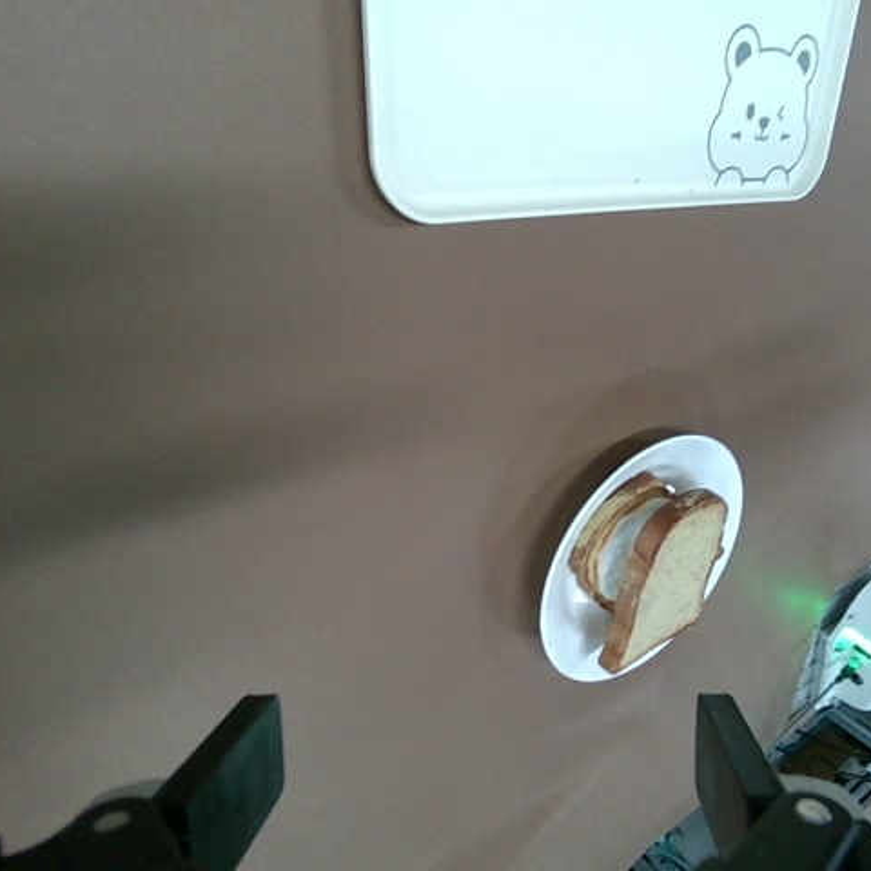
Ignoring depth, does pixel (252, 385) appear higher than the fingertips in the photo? Yes.
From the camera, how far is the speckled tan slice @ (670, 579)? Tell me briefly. I'd say 54 cm.
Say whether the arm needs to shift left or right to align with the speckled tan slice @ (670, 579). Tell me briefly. Right, I think.
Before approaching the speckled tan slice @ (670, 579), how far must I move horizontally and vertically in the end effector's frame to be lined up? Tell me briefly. It's 11 cm to the right and 7 cm down.
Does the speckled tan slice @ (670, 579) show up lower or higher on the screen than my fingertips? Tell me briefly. In the picture, the speckled tan slice @ (670, 579) appears higher than the fingertips.
